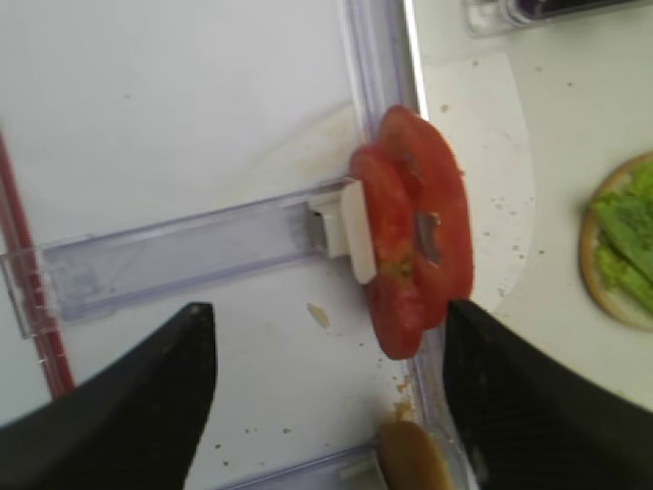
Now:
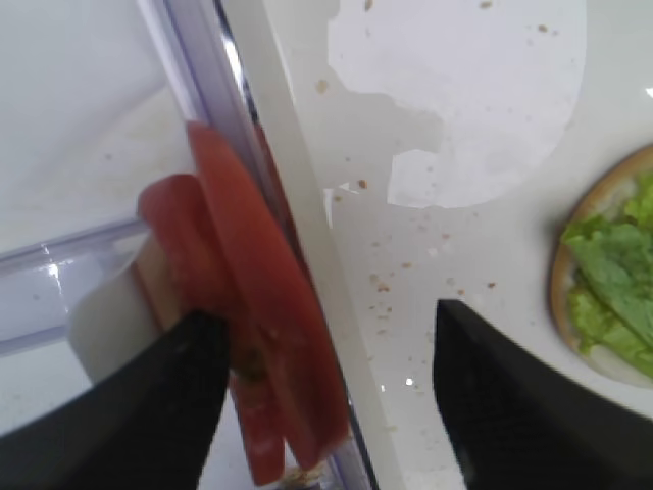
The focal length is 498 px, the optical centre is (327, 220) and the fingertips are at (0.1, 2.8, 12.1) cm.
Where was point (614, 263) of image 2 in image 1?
[624, 223]
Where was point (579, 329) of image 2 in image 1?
[605, 275]
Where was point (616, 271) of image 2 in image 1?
[626, 228]
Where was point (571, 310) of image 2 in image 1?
[598, 262]
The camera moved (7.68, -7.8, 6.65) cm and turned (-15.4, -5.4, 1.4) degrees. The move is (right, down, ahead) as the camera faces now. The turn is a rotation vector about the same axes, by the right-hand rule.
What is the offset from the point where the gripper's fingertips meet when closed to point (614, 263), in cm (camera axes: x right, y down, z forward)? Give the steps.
In image 1: (624, 223)
Lens distortion: small
Corrected for the turn = (624, 223) rotated by (15.4, 5.4, -1.4) degrees = (704, 73)
Parallax in y = 73 - 263 = -190 px
Pixels from centre = 73 - 220 = -147 px
Depth = (focal length × move down - pixels from centre × move ahead) / parallax = (498 × (-7.8) - (-147) × 6.65) / (-190) = (-3884.4 - (-977.55)) / (-190) = -2906.85 / (-190) = 15.3 cm
Right of the camera = (x - centre x) × depth / focal length = (614 - 327) × 15.3 / 498 = 8.8 cm
Down from the camera = (y - centre y) × depth / focal length = (263 - 220) × 15.3 / 498 = 1.3 cm
From the fingertips = (right, down, depth) - fingertips = (8.8, 1.3, 15.3) - (0.1, 2.8, 12.1) = (8.7, -1.5, 3.2) cm
Would closing now pinch that exact spot? no
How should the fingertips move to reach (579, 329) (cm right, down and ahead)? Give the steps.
In image 1: (605, 275)
Lens distortion: small
Corrected for the turn = (605, 275) rotated by (15.4, 5.4, -1.4) degrees = (673, 131)
Parallax in y = 131 - 329 = -198 px
Pixels from centre = 131 - 220 = -89 px
Depth = (focal length × move down - pixels from centre × move ahead) / parallax = (498 × (-7.8) - (-89) × 6.65) / (-198) = (-3884.4 - (-591.85)) / (-198) = -3292.55 / (-198) = 16.6 cm
Right of the camera = (x - centre x) × depth / focal length = (579 - 327) × 16.6 / 498 = 8.4 cm
Down from the camera = (y - centre y) × depth / focal length = (329 - 220) × 16.6 / 498 = 3.6 cm
From the fingertips = (right, down, depth) - fingertips = (8.4, 3.6, 16.6) - (0.1, 2.8, 12.1) = (8.3, 0.8, 4.5) cm
Would closing now pinch that exact spot? no
